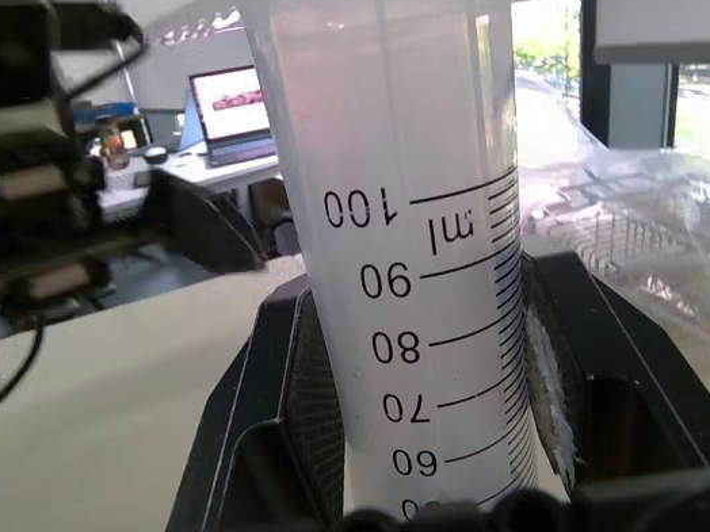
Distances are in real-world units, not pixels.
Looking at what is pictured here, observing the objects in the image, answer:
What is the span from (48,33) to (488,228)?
0.157m

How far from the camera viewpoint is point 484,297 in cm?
7.3

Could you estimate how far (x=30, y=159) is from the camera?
164 mm

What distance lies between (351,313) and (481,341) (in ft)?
0.061

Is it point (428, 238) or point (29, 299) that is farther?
point (29, 299)

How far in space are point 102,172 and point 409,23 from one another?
0.152 metres

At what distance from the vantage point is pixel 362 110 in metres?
0.064

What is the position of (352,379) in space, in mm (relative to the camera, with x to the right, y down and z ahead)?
(0, 16, 78)

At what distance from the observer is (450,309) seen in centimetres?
7.2

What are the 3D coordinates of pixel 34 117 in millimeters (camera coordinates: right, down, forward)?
(-98, -46, 165)

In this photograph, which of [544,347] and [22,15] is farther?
[22,15]

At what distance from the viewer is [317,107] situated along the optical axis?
0.066m

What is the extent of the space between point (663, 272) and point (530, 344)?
348mm

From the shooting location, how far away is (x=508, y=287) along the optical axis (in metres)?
0.075

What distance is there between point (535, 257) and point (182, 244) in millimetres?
135

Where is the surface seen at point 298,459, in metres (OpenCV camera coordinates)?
(-0.006, 0.022, 0.063)

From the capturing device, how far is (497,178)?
0.070 metres

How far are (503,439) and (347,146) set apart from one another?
5.0 cm

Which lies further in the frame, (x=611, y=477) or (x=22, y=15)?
(x=22, y=15)

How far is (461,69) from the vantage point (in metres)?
0.065

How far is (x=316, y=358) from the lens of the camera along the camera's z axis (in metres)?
0.076
